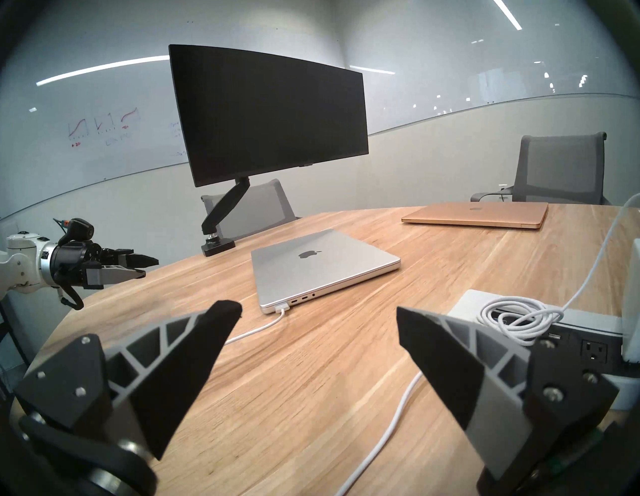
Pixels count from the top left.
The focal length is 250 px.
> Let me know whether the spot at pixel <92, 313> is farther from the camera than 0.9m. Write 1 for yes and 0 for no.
0
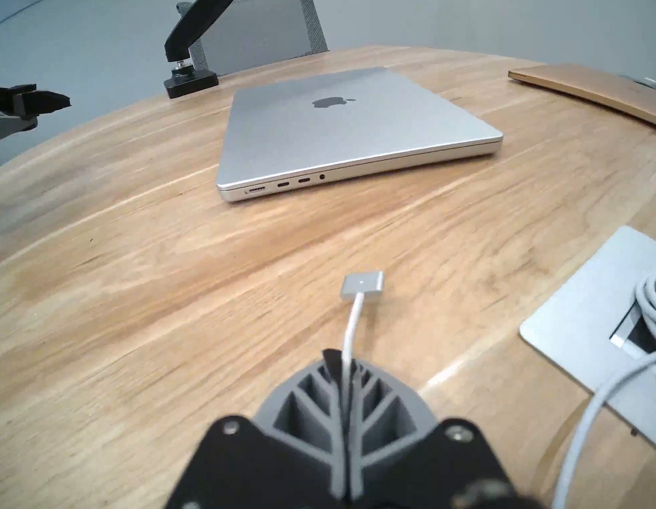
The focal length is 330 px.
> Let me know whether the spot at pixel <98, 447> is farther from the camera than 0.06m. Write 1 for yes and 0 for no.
1
